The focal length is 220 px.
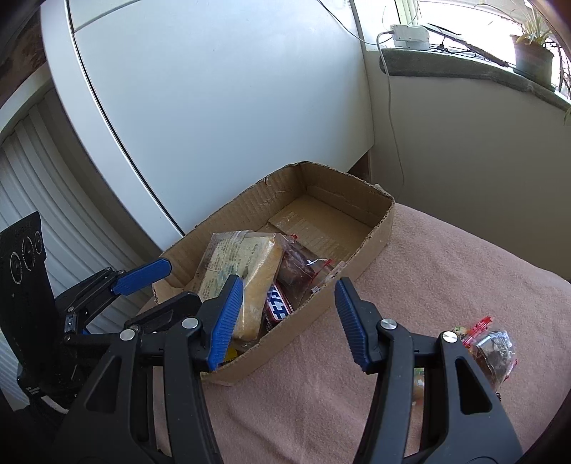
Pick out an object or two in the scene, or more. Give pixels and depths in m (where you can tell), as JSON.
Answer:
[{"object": "blanket", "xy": [445, 271], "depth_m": 0.194}, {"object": "cardboard box", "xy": [375, 228]}]

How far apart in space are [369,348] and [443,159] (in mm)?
634

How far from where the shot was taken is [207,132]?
278 mm

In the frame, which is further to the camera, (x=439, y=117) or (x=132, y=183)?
(x=439, y=117)

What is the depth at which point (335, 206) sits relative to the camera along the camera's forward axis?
12.03 inches

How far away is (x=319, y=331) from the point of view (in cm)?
19.8

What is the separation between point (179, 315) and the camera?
0.387ft

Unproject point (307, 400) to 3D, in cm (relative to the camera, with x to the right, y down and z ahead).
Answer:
(1.9, 15.6, 15.0)

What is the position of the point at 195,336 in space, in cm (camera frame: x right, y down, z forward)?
(-3.4, 4.1, 6.9)

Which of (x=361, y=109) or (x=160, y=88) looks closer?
(x=160, y=88)

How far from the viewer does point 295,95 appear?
1.189ft

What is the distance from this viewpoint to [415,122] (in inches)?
19.12

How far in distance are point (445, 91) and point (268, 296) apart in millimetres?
602

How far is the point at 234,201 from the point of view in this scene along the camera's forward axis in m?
0.285

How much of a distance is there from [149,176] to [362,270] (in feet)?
0.925

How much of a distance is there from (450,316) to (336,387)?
131 mm

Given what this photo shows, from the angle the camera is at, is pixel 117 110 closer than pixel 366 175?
Yes

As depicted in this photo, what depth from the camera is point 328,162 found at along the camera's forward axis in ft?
1.669
